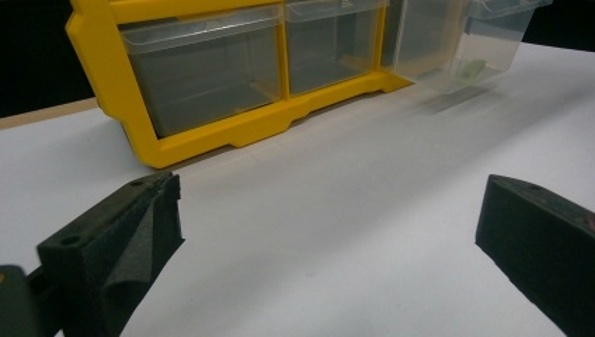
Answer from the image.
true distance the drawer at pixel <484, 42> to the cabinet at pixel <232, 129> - 245 mm
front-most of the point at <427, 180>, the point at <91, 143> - The point at <427, 180>
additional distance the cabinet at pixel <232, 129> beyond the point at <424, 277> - 96 mm
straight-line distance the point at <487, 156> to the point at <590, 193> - 66 mm
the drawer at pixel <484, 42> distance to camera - 280 mm
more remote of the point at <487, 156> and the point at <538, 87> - The point at <538, 87>
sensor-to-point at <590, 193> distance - 207 mm
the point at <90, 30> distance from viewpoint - 173 mm
